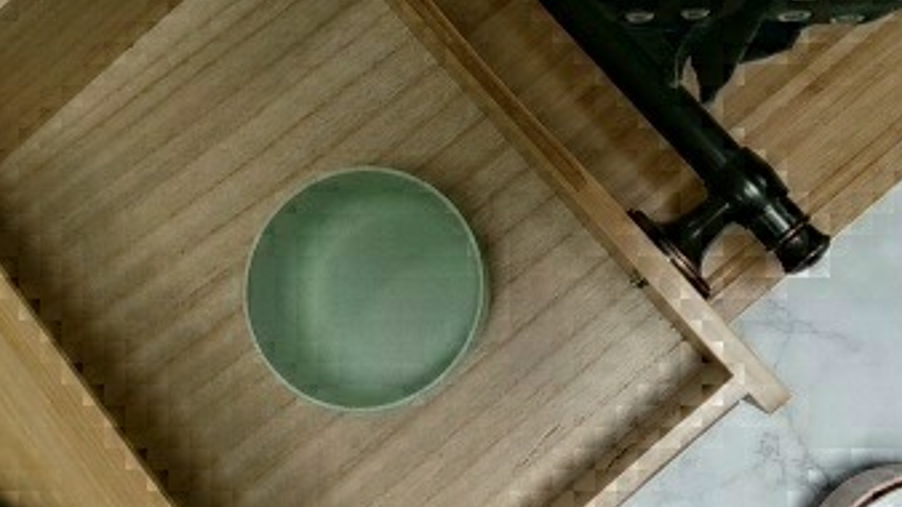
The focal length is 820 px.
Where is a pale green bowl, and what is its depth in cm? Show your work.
Pixel: (366, 289)
Opposite edges: (278, 374), (450, 203)
Size in the image = sqrt((450 - 278)^2 + (374 - 203)^2) = 243 px
Real size ≈ 11.4 cm
Depth = focal length * real size / size in the image = 820 * 11.4 / 243 = 38.5 cm
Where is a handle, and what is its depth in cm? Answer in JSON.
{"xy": [703, 148], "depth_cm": 36.1}
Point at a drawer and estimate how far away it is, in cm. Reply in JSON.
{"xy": [156, 113], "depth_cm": 45.1}
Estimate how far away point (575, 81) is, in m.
0.445
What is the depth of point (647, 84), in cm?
36.6
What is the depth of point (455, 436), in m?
0.419
